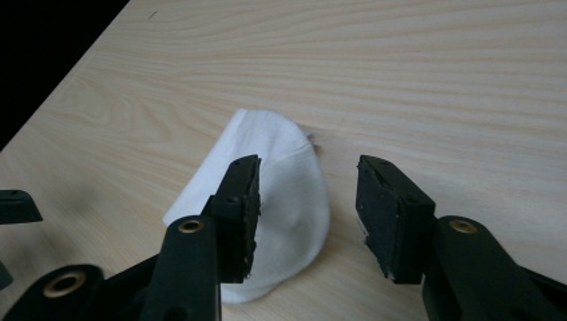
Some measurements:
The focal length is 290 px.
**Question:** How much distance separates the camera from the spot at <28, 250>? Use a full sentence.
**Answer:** The spot at <28, 250> sits 0.234 meters from the camera.

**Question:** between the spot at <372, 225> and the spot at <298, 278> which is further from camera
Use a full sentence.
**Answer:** Checking the spot at <372, 225> against the spot at <298, 278>, the farther from the camera turns out to be the spot at <298, 278>.

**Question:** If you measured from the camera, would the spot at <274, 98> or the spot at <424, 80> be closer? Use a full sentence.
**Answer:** Comparing how far the spot at <274, 98> and the spot at <424, 80> are from the camera, the nearer is the spot at <424, 80>.

